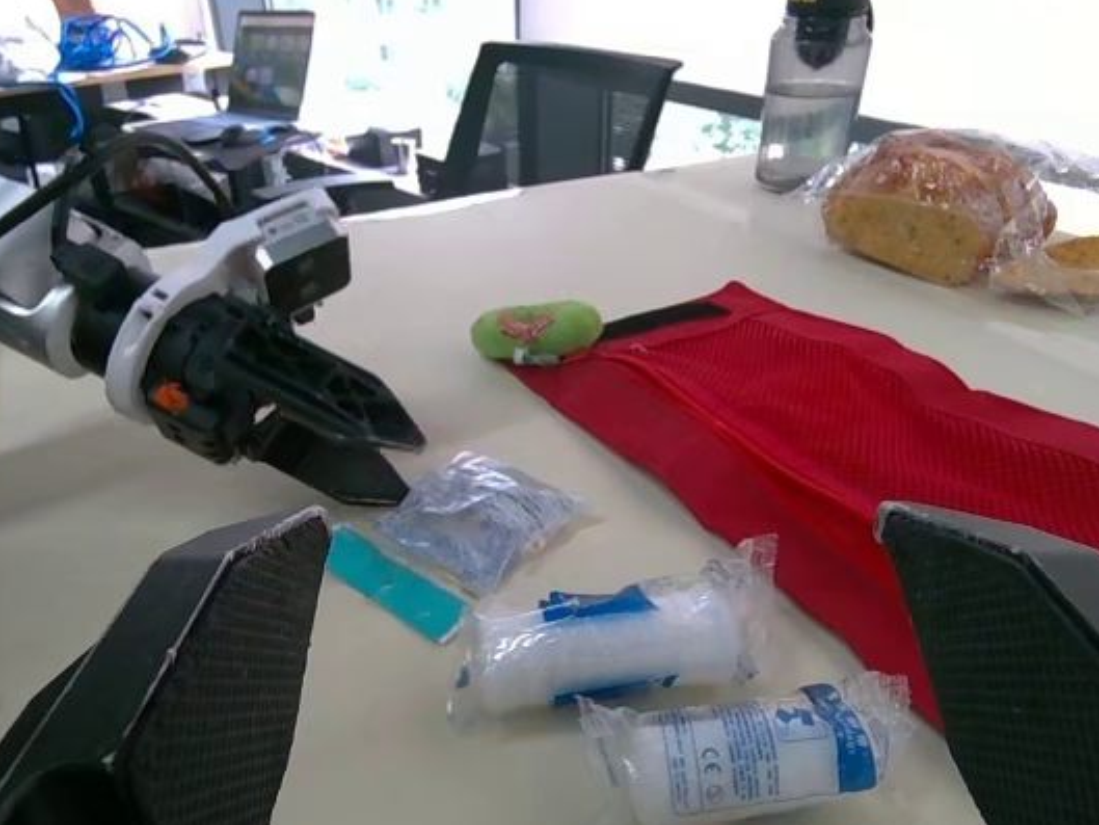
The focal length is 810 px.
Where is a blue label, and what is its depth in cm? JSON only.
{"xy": [856, 769], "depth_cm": 22.4}
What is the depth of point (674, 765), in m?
0.224
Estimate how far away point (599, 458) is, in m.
0.387
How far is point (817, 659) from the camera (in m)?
0.279
